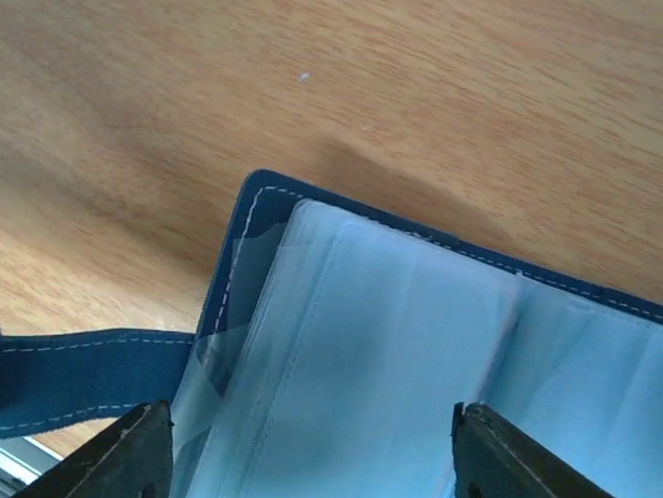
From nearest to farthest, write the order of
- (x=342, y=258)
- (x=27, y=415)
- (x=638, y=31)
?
(x=27, y=415)
(x=342, y=258)
(x=638, y=31)

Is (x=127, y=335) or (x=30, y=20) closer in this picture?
(x=127, y=335)

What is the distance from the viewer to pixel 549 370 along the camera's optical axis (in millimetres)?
123

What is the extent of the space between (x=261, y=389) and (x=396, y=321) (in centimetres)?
3.3

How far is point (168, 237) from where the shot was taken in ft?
0.486

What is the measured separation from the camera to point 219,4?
14.6 centimetres

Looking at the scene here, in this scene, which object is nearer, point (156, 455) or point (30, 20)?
point (156, 455)

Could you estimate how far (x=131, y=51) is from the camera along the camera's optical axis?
0.148 metres

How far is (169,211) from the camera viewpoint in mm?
148

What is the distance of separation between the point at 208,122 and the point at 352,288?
0.246 ft

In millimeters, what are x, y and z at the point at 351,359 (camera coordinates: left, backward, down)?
(-4, -107, 24)

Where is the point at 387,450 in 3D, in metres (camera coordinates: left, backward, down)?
(-0.013, -0.112, 0.046)

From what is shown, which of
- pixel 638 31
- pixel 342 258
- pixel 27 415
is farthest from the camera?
pixel 638 31

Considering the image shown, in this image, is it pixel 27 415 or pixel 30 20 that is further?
pixel 30 20

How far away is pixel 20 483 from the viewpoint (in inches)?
6.73

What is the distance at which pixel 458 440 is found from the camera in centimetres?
9.8

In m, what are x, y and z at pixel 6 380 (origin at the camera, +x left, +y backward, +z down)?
(0.054, -0.077, 0.022)

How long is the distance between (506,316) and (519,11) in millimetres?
84

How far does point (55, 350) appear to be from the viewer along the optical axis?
0.083m

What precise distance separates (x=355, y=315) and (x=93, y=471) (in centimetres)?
5.8

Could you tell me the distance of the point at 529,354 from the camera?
0.399 ft

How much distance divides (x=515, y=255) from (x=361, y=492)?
0.075 meters
